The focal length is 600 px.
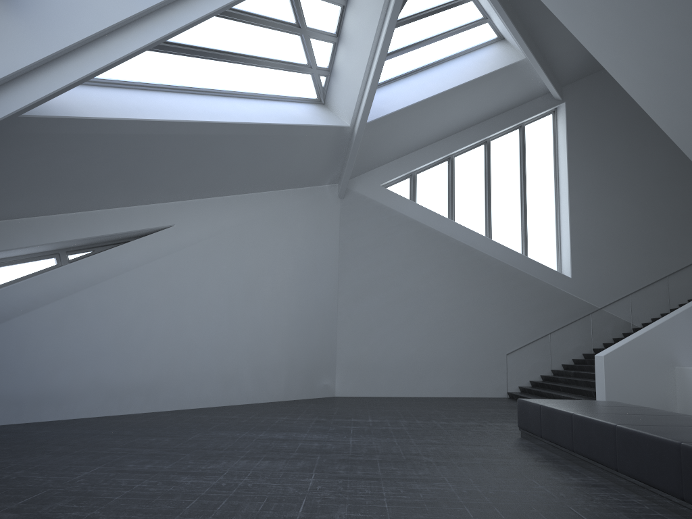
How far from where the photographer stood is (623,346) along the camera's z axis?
11359 mm

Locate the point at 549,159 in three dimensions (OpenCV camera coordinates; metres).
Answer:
(6.80, -3.36, 20.05)

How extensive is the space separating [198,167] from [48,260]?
3332 mm

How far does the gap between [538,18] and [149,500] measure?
625 inches

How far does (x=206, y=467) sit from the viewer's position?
6.09 metres

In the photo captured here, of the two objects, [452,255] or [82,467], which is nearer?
[82,467]

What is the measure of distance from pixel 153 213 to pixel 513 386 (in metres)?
11.7

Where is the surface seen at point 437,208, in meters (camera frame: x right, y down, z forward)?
(2.86, -1.59, 18.72)

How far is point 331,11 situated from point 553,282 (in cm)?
1063

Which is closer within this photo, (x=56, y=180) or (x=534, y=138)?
(x=56, y=180)

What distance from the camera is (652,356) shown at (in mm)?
11622

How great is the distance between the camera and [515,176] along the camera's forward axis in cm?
1962

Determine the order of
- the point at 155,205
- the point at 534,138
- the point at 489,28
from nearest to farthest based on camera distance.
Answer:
the point at 155,205
the point at 489,28
the point at 534,138

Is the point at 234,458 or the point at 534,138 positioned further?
the point at 534,138

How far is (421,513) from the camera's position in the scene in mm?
4544

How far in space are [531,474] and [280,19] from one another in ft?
33.4

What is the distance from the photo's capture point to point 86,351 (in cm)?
1016

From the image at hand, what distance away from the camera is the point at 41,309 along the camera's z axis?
9.54 meters

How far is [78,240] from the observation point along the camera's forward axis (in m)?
10.4

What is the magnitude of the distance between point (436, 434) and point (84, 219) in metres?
7.04

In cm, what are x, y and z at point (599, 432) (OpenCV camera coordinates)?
(260, 178, 617)

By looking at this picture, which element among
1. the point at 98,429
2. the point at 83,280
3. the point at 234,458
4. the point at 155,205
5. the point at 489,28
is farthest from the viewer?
the point at 489,28

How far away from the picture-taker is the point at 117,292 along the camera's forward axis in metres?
10.8
